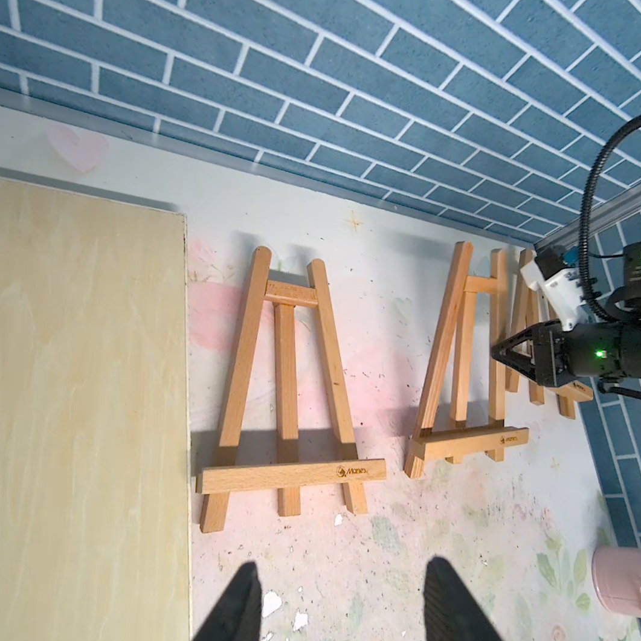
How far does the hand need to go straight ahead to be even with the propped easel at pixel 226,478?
around 8.0 inches
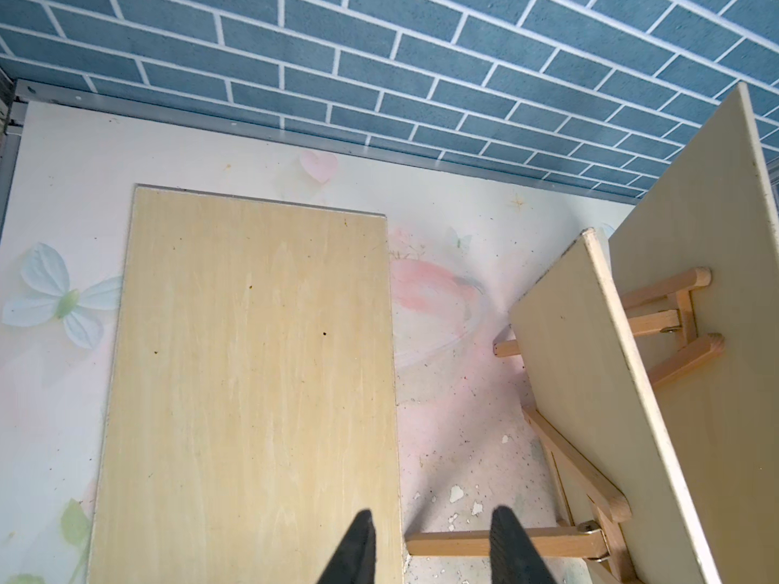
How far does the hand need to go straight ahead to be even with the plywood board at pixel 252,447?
around 9.2 inches
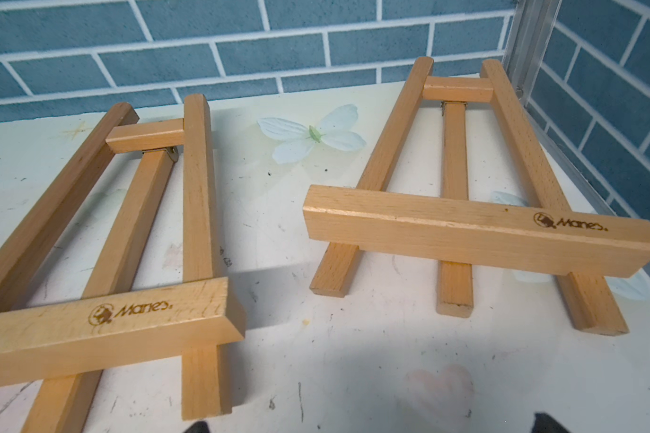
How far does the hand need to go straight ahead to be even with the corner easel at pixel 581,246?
around 3.6 inches
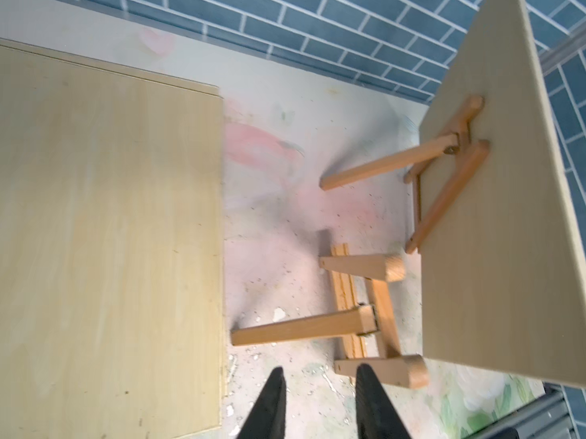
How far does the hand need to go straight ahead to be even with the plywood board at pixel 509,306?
around 5.2 inches
